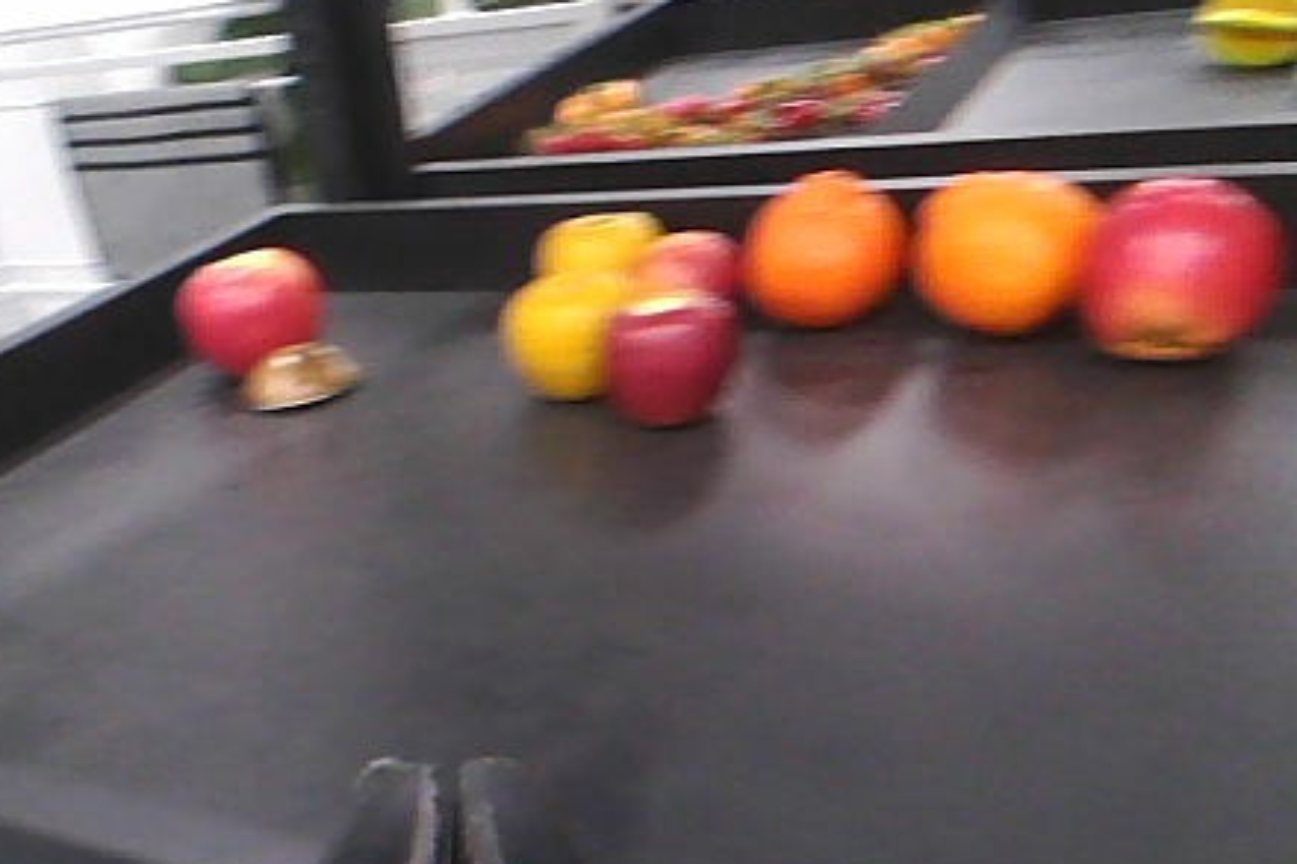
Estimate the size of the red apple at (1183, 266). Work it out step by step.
True size ≈ 9.5 cm
Edges: (1183, 178), (1183, 358)
Size in the image = 358 - 178 = 180 px
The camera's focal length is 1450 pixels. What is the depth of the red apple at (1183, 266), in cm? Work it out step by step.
Depth = focal length * true size / size in the image = 1450 * 9.5 / 180 = 76.5 cm
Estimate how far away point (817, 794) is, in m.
0.53
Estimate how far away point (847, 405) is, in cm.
83.1
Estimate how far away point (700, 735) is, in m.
0.57
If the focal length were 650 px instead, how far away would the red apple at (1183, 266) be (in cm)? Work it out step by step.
Depth = focal length * true size / size in the image = 650 * 9.5 / 180 = 34.3 cm
